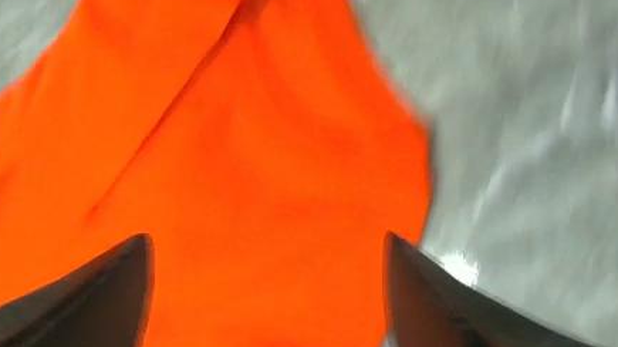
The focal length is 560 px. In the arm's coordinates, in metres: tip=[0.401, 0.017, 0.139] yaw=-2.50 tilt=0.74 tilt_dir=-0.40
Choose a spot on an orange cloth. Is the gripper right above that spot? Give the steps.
Orange cloth: pixel (209, 111)
Where the gripper would land: (391, 158)
Offset right in the picture ≈ -0.090 m
Offset up in the picture ≈ 0.018 m
Picture right, in the arm's axes = (cos(yaw), sin(yaw)) = (cos(-2.50), sin(-2.50)) = (-0.801, -0.598)
Picture up, in the arm's axes = (-sin(yaw), cos(yaw)) = (0.598, -0.801)
Move = offset right * picture right + offset up * picture up = -0.090 * (-0.801, -0.598) + 0.018 * (0.598, -0.801) = (0.083, 0.039) m
Goal = tip + move = (0.401, 0.017) + (0.083, 0.039) = (0.484, 0.056) m
Length of the move = sqrt(0.083^2 + 0.039^2) = 0.092 m
Lined up (within 0.02 m)? 0.092 >= 0.02, so no
